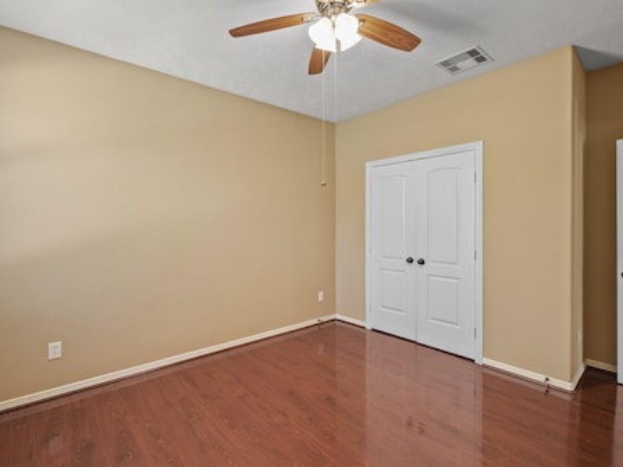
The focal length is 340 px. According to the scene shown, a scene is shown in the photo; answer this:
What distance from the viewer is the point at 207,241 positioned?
3.25 m

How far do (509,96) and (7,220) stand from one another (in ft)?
12.8

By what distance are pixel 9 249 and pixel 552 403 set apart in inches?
152

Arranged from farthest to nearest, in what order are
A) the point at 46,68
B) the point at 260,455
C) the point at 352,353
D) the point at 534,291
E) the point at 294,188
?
the point at 294,188, the point at 352,353, the point at 534,291, the point at 46,68, the point at 260,455

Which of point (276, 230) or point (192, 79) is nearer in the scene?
point (192, 79)

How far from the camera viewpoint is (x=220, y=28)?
226 centimetres

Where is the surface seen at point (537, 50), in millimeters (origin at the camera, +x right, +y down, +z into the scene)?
(1707, -1396, 2652)

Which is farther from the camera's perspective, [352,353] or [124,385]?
[352,353]

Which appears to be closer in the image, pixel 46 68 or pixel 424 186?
pixel 46 68

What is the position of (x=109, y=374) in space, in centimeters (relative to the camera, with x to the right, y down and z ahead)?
(-161, 111, 269)

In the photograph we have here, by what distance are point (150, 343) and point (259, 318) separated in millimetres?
1124

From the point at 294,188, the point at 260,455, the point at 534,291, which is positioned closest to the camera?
the point at 260,455

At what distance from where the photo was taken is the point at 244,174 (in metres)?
3.51

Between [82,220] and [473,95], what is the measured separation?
3.45 metres

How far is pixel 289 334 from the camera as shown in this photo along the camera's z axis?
3.90 metres

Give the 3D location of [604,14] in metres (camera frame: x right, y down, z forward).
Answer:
(1.81, -1.37, 2.19)

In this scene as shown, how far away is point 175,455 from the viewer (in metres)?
1.91

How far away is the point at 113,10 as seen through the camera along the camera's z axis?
2.05 metres

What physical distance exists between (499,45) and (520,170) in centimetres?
99

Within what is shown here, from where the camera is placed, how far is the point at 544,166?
278cm

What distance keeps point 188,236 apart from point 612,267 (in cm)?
364

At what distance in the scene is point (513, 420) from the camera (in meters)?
2.30

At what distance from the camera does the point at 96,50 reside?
2501 mm
